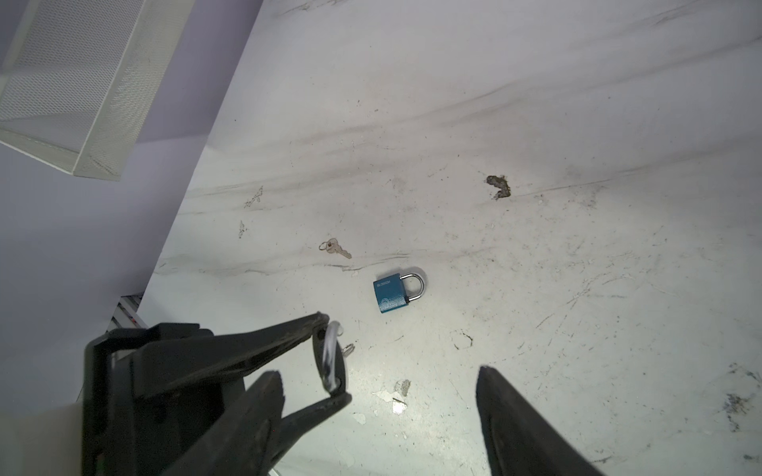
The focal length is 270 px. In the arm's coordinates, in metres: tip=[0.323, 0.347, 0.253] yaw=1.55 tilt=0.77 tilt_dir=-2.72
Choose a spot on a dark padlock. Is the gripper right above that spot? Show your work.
Dark padlock: pixel (322, 350)
Where the gripper would land: (453, 319)
Error right in the image ≈ -0.039 m
Error up in the image ≈ 0.003 m
Image right, in the arm's axes = (cos(yaw), sin(yaw)) = (cos(1.55), sin(1.55)) = (0.021, 1.000)
Image up, in the arm's axes = (-sin(yaw), cos(yaw)) = (-1.000, 0.021)
Move = error right · image right + error up · image up = -0.039 · (0.021, 1.000) + 0.003 · (-1.000, 0.021) = (-0.004, -0.039) m
Target = tip + move = (0.323, 0.347) + (-0.004, -0.039) = (0.319, 0.308) m
Length of the move = √((-0.004)² + (-0.039)²) = 0.039 m
Lined up (within 0.02 m)? 0.039 ≥ 0.02, so no
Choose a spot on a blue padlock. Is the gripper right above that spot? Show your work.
Blue padlock: pixel (389, 294)
Where the gripper would land: (453, 319)
Error right in the image ≈ -0.071 m
Error up in the image ≈ 0.028 m
Image right, in the arm's axes = (cos(yaw), sin(yaw)) = (cos(1.55), sin(1.55)) = (0.021, 1.000)
Image up, in the arm's axes = (-sin(yaw), cos(yaw)) = (-1.000, 0.021)
Move = error right · image right + error up · image up = -0.071 · (0.021, 1.000) + 0.028 · (-1.000, 0.021) = (-0.029, -0.070) m
Target = tip + move = (0.323, 0.347) + (-0.029, -0.070) = (0.294, 0.277) m
Length of the move = √((-0.029)² + (-0.070)²) = 0.076 m
Lined up (within 0.02 m)? 0.076 ≥ 0.02, so no
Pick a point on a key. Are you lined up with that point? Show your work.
Key: pixel (337, 248)
Where the gripper would land: (453, 319)
Error right in the image ≈ -0.151 m
Error up in the image ≈ 0.086 m
Image right, in the arm's axes = (cos(yaw), sin(yaw)) = (cos(1.55), sin(1.55)) = (0.021, 1.000)
Image up, in the arm's axes = (-sin(yaw), cos(yaw)) = (-1.000, 0.021)
Move = error right · image right + error up · image up = -0.151 · (0.021, 1.000) + 0.086 · (-1.000, 0.021) = (-0.089, -0.149) m
Target = tip + move = (0.323, 0.347) + (-0.089, -0.149) = (0.234, 0.198) m
Length of the move = √((-0.089)² + (-0.149)²) = 0.174 m
Lined up (within 0.02 m)? 0.174 ≥ 0.02, so no
